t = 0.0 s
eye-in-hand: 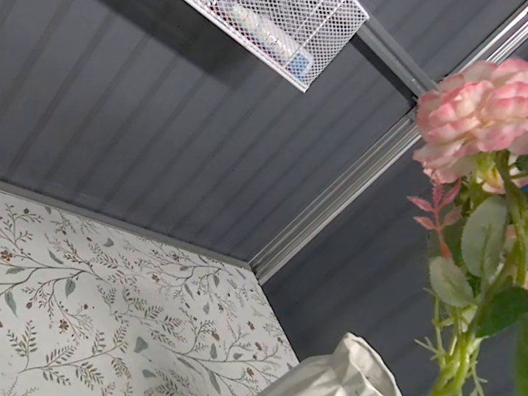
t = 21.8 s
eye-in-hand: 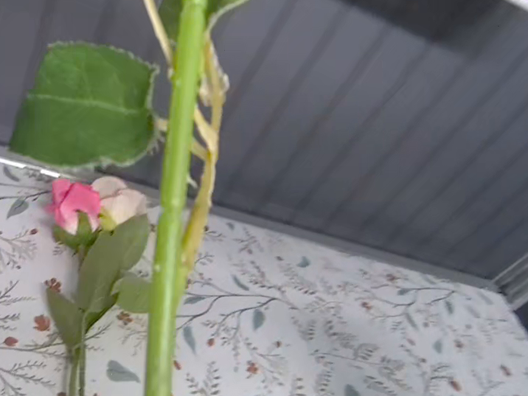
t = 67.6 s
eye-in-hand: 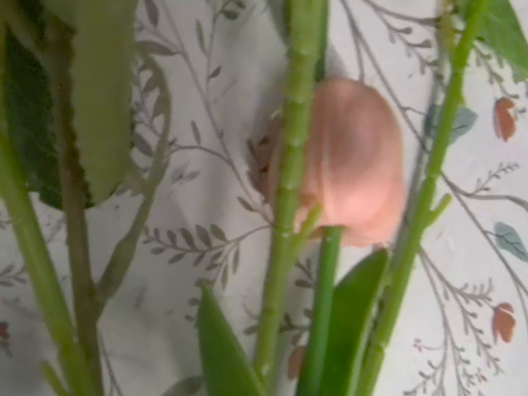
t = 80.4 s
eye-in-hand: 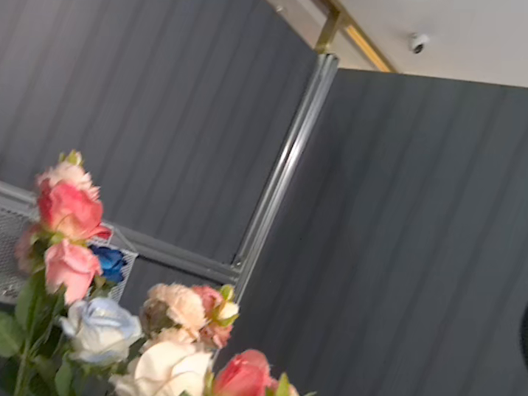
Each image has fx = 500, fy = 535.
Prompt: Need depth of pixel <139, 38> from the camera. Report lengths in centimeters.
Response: Maybe 76.6 centimetres.

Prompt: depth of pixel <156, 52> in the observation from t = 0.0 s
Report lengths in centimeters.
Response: Around 65.1 centimetres.

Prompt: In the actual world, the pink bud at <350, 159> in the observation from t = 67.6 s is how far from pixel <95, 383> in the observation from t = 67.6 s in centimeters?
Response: I get 7.7 centimetres.

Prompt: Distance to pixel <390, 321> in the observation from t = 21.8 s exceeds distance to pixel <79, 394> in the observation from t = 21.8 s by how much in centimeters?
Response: 30.3 centimetres, approximately.

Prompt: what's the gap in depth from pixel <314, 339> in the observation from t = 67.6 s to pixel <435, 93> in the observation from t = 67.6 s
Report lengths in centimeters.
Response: It's 6.4 centimetres deeper.

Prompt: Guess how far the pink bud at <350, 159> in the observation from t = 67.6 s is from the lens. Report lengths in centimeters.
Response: 12.4 centimetres from the camera.

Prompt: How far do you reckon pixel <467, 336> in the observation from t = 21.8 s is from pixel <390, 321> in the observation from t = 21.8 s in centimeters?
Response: I get 13.3 centimetres.

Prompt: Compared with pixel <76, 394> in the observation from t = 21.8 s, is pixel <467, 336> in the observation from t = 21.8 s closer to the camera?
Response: no

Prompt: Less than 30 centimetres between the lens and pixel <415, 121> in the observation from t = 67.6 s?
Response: yes

